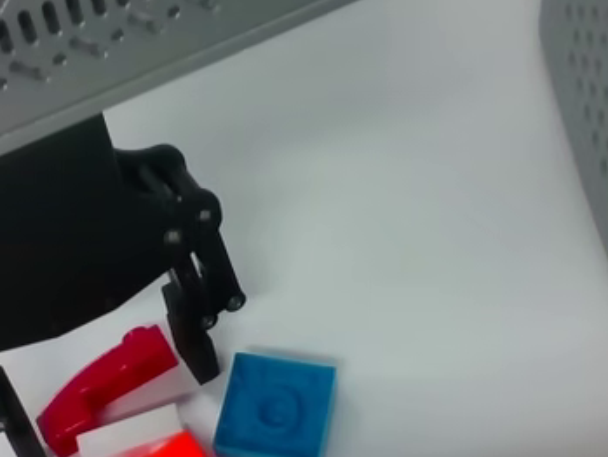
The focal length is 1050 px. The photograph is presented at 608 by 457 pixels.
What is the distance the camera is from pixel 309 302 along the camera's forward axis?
339 mm

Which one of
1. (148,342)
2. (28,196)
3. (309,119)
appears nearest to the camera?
(28,196)

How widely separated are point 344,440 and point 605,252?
0.101m

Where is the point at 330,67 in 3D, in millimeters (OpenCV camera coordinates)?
(9, -59, 388)

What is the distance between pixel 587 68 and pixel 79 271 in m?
0.158

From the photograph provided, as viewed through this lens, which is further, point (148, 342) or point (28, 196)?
point (148, 342)

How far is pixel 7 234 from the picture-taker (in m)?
0.229

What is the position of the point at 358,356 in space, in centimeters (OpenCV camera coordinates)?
(1.7, 4.0, 32.7)

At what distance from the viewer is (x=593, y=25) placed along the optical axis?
301mm

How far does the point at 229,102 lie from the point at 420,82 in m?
0.069

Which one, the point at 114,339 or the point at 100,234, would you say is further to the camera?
the point at 114,339

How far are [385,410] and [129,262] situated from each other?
0.103 meters

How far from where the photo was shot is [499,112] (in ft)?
1.213

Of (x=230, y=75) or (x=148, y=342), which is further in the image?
(x=230, y=75)

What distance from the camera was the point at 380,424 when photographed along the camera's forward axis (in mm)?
315

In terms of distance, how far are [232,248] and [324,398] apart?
6.7cm

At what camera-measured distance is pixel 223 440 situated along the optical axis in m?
0.309

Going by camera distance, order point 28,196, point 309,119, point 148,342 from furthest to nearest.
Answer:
point 309,119
point 148,342
point 28,196

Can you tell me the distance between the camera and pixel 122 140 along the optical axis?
0.381 m

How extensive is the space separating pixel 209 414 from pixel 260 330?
0.032 metres

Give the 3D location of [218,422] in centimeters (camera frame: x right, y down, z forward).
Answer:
(-2.5, 5.8, 31.0)

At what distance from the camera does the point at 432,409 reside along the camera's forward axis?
0.316 m

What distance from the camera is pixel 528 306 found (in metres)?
0.331
